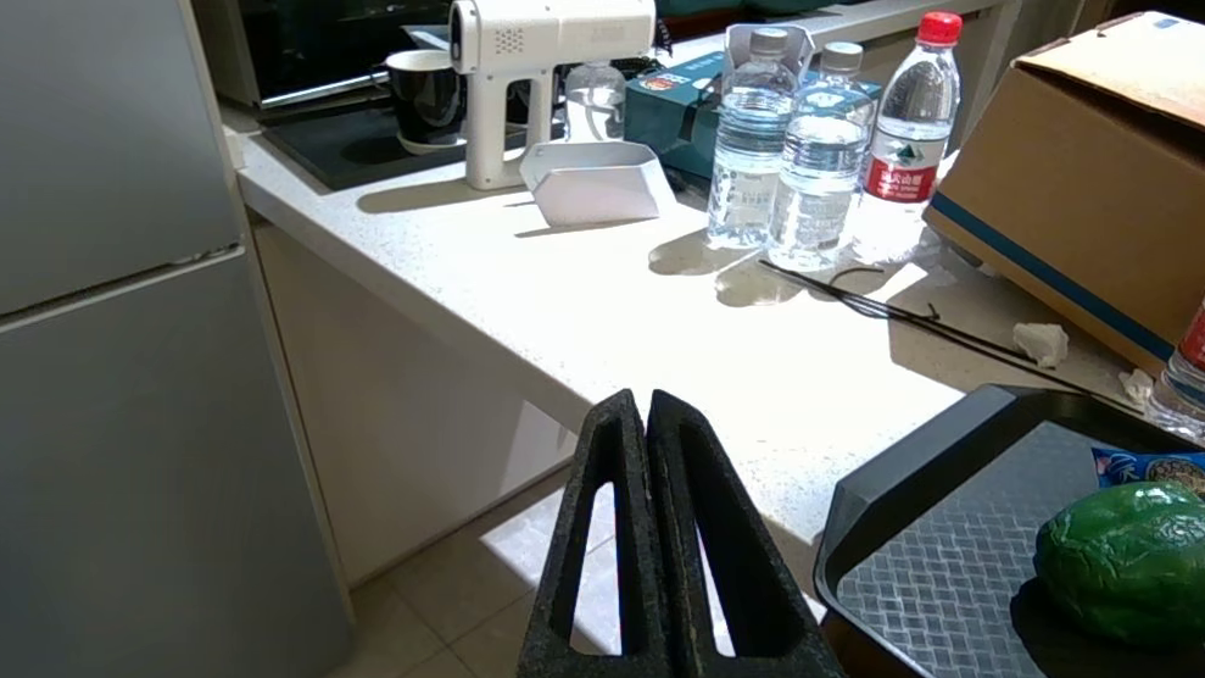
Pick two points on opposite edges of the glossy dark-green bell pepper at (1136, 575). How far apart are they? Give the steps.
Real span: about 9.5 cm
Endpoints: (1101, 638), (1186, 486)
Span in pixels = sqrt((1186 - 1101)^2 + (638 - 486)^2) = 174 px
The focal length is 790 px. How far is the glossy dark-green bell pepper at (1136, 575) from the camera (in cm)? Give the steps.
Distance = focal length * real span / span in pixels = 790 * 9.5 / 174 = 43.1 cm
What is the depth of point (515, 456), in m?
1.53
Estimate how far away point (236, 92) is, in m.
0.99
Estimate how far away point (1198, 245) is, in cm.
53.5
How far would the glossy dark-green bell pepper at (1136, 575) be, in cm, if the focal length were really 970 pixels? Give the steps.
Distance = focal length * real span / span in pixels = 970 * 9.5 / 174 = 53.0 cm
